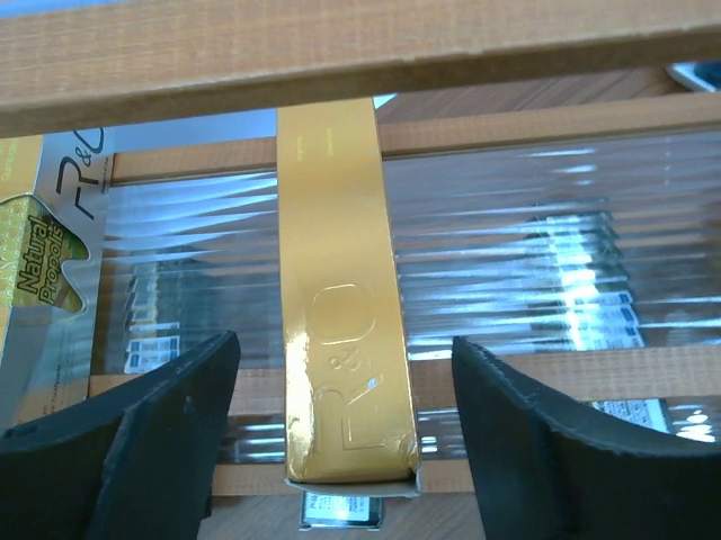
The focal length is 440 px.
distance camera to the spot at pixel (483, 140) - 0.218 metres
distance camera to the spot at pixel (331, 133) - 0.167 metres
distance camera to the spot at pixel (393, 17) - 0.071 metres
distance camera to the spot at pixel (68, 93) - 0.075 metres
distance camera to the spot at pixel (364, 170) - 0.160 metres
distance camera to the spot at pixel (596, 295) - 0.237 metres
